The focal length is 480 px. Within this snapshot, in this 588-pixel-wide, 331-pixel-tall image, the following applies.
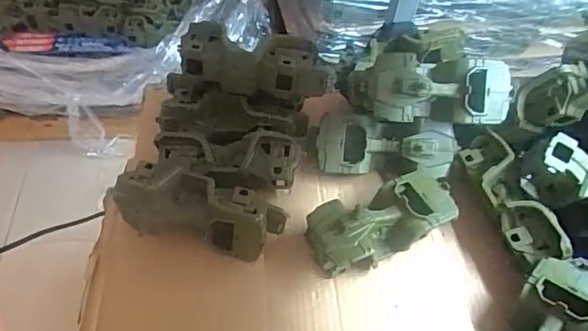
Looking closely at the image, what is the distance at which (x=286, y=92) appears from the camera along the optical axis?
2.022 feet

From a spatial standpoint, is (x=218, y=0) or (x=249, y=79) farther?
(x=218, y=0)

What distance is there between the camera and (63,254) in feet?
4.600

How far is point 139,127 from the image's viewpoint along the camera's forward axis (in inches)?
61.16

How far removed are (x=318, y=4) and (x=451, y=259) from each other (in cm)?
78.7

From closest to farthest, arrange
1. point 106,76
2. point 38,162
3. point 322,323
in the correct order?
point 322,323 < point 106,76 < point 38,162

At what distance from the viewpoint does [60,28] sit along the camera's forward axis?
4.500 ft

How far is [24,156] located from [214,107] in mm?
1265

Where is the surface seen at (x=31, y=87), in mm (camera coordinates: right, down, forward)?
(-722, -213, 1327)

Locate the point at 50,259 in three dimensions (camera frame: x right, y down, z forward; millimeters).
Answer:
(-706, 272, 1397)

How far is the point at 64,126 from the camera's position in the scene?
1551 millimetres

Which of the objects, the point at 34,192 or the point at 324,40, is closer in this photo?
the point at 324,40

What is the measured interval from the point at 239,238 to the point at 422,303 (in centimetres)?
21.4

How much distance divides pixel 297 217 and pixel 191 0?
1.049m

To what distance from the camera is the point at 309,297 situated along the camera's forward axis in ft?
1.725

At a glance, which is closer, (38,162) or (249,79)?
(249,79)

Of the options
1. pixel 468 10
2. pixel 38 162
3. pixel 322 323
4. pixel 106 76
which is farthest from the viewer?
pixel 38 162

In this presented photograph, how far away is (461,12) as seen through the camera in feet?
3.935

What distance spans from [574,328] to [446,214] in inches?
6.42

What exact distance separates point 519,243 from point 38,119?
4.838ft

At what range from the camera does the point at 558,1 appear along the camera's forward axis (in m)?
1.204

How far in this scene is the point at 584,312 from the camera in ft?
1.532

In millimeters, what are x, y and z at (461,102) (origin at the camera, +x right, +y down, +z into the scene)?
(196, -74, 563)
